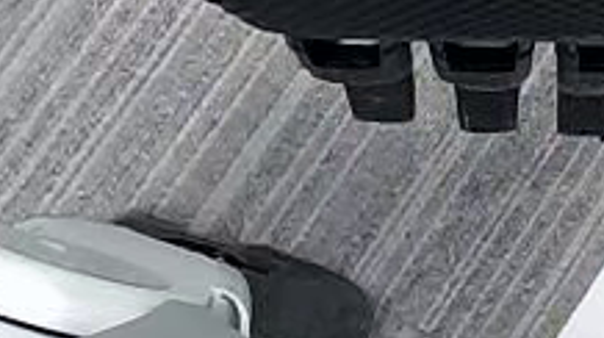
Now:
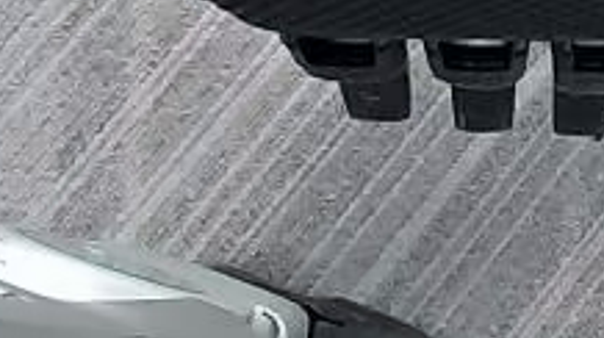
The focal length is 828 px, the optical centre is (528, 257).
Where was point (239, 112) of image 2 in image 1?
[58, 24]
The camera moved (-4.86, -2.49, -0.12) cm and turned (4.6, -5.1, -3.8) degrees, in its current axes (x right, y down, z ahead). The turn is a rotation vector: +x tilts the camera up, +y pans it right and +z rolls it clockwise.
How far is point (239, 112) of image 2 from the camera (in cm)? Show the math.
Match in image 1: (58, 24)
Lens distortion: small
Corrected for the turn = (58, 24) rotated by (-4.6, 5.1, 3.8) degrees = (172, 77)
Disparity in x = 172 - 239 = -67 px
Pixels from centre = 172 - 528 = -356 px
Depth = (focal length · move right - pixels from centre · move ahead) / disparity = (828 · (-4.86) - (-356) · (-0.12)) / (-67) = (-4024.08 - 42.72) / (-67) = -4066.8 / (-67) = 60.7 cm
